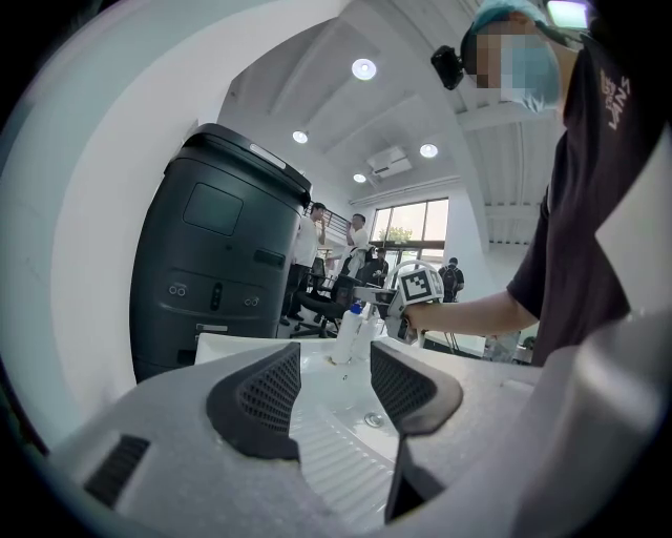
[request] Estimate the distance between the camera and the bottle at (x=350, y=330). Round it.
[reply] Estimated at 40 cm.
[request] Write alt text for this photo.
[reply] A fisheye view past gripper jaws of a white sink, a big dark bin and a masked person in a dark T-shirt, with other people in the background.
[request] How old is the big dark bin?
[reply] The photo doesn't show how old the bin is, so I can't tell.
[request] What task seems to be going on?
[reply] Someone seems to be using hand-held grippers to do a task at a white sink with bottles by it.
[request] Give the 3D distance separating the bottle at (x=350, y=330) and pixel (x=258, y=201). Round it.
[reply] Just about 49 cm.
